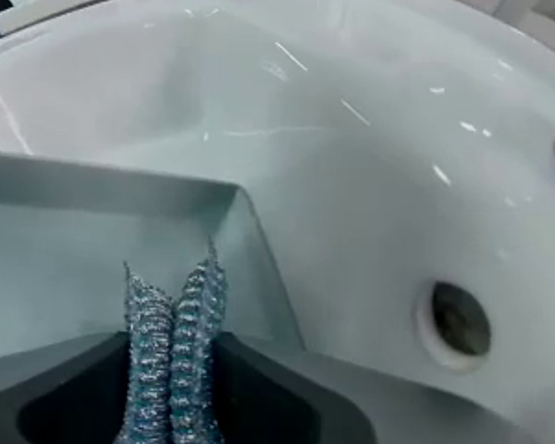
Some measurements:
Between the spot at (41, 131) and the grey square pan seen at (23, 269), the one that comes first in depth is the grey square pan seen at (23, 269).
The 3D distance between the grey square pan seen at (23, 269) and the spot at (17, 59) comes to 8 inches.
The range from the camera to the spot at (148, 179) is 6 inches.
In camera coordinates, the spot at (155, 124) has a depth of 8 inches.
